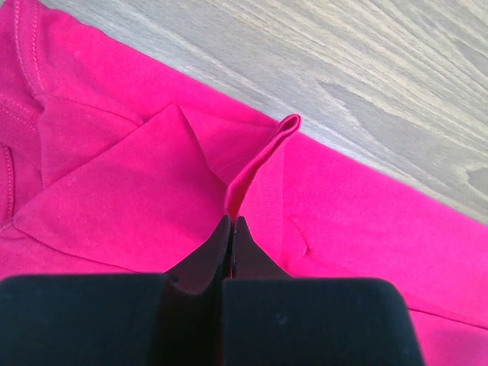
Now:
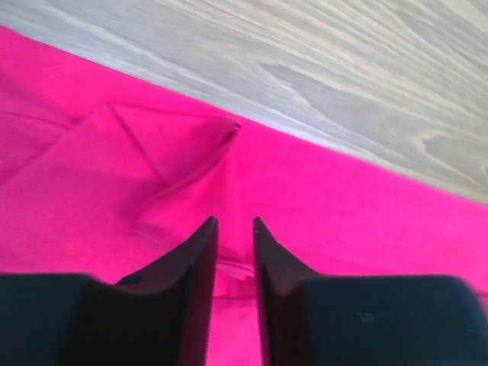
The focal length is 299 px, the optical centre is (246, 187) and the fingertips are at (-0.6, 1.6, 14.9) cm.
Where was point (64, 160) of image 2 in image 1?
[131, 154]
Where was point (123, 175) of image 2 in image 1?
[182, 174]
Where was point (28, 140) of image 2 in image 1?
[102, 133]
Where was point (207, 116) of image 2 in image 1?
[262, 125]
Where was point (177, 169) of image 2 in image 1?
[231, 173]
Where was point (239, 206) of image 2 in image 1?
[283, 216]
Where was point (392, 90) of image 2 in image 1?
[442, 118]
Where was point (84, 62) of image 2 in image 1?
[158, 64]
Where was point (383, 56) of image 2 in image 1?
[436, 84]
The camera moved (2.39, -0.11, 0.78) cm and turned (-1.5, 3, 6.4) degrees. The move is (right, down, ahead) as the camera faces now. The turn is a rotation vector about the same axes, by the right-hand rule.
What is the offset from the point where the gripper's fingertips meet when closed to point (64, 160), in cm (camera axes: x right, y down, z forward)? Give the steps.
Match in image 1: (131, 154)
Lens distortion: small
Without the rotation = (131, 154) rotated by (1.5, -3, -6.4) degrees = (109, 160)
Parallax in x = 109 - 64 = 45 px
Pixels from centre = 109 - 246 = -137 px
Depth = (focal length · move right - pixels from centre · move ahead) / parallax = (299 · 2.39 - (-137) · 0.78) / 45 = (714.61 - (-106.86)) / 45 = 821.47 / 45 = 18.3 cm
Right of the camera = (x - centre x) · depth / focal length = (64 - 246) · 18.3 / 299 = -11.1 cm
Down from the camera = (y - centre y) · depth / focal length = (160 - 187) · 18.3 / 299 = -1.7 cm
Offset = (right, down, depth) - fingertips = (-11.1, -1.7, 18.3) - (-0.6, 1.6, 14.9) = (-10.5, -3.3, 3.4) cm
Between the fingers? no
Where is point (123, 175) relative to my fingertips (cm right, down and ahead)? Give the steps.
Match in image 1: (182, 174)
Lens distortion: small
Without the rotation = (182, 174) rotated by (1.5, -3, -6.4) degrees = (164, 174)
Parallax in x = 164 - 123 = 41 px
Pixels from centre = 164 - 246 = -82 px
Depth = (focal length · move right - pixels from centre · move ahead) / parallax = (299 · 2.39 - (-82) · 0.78) / 41 = (714.61 - (-63.96)) / 41 = 778.57 / 41 = 19.0 cm
Right of the camera = (x - centre x) · depth / focal length = (123 - 246) · 19.0 / 299 = -7.8 cm
Down from the camera = (y - centre y) · depth / focal length = (175 - 187) · 19.0 / 299 = -0.8 cm
Offset = (right, down, depth) - fingertips = (-7.8, -0.8, 19.0) - (-0.6, 1.6, 14.9) = (-7.2, -2.4, 4.1) cm
Between the fingers? no
